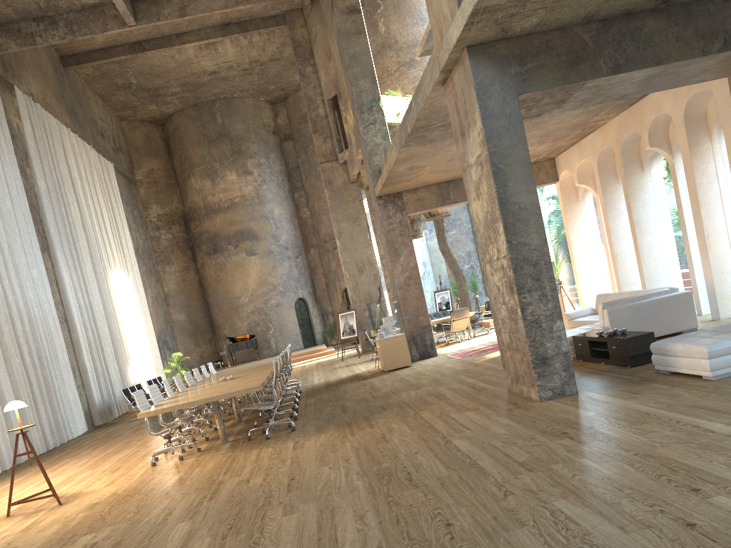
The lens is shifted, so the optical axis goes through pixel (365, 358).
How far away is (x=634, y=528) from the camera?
3225 millimetres

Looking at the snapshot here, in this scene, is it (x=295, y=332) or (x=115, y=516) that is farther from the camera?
(x=295, y=332)

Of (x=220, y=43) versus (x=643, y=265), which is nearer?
(x=643, y=265)

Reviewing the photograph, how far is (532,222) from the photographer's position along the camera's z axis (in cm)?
673

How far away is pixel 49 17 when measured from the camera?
14.0m

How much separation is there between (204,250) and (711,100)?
22070 mm

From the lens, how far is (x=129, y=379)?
19.0 meters

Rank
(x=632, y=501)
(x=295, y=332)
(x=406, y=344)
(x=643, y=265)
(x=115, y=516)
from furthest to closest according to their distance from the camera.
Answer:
1. (x=295, y=332)
2. (x=406, y=344)
3. (x=643, y=265)
4. (x=115, y=516)
5. (x=632, y=501)

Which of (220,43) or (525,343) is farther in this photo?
(220,43)

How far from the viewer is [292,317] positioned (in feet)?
91.2

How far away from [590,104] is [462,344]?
28.4ft

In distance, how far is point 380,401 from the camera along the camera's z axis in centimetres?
958

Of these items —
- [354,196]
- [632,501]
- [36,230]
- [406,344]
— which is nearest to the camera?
[632,501]

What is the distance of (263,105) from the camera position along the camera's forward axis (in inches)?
1098

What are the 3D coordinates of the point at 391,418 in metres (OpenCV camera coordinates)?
(0.33, 0.75, 7.92)

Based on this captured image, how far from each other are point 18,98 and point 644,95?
14230mm

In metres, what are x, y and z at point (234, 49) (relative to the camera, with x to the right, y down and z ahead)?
(-4.70, -11.11, 22.52)

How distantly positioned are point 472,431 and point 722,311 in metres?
6.13

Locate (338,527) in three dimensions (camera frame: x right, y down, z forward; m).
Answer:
(-0.19, 1.15, 4.27)

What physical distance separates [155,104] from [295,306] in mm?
10057

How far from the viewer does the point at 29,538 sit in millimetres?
5964

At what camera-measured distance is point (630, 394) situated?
6216 millimetres

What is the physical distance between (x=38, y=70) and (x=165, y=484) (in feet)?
52.8
